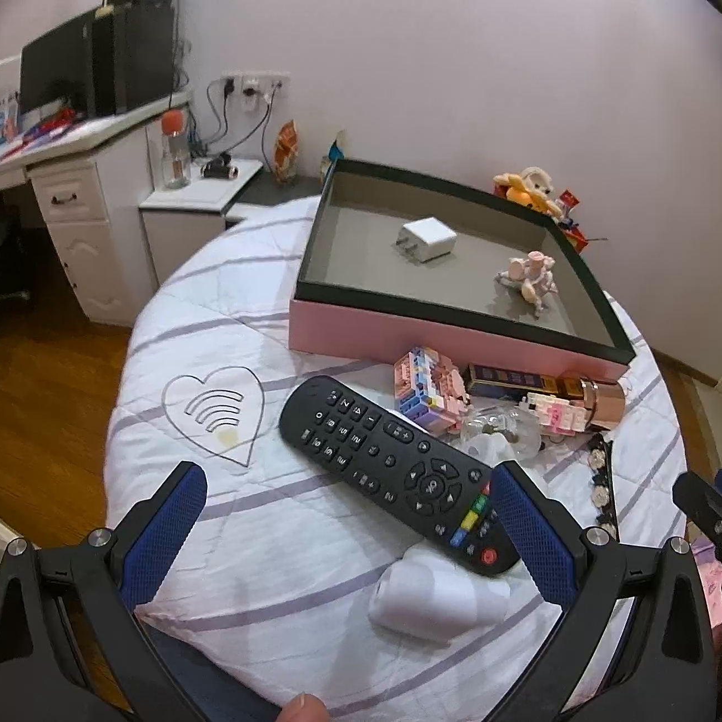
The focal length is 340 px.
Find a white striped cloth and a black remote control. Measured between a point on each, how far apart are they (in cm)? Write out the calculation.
White striped cloth: at (271, 580), depth ~ 14.4 cm
Black remote control: at (435, 487), depth ~ 14.6 cm
Difference in the image plane ~ 9.4 cm
Depth difference = 14.6 - 14.4 = 0.2 cm
Straight-line distance = sqrt(difference in the image plane**2 + depth difference**2) = sqrt(9.4**2 + 0.2**2) = 9.4 cm
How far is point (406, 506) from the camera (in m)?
0.148
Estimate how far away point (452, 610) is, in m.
0.112
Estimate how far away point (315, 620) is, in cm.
13.5
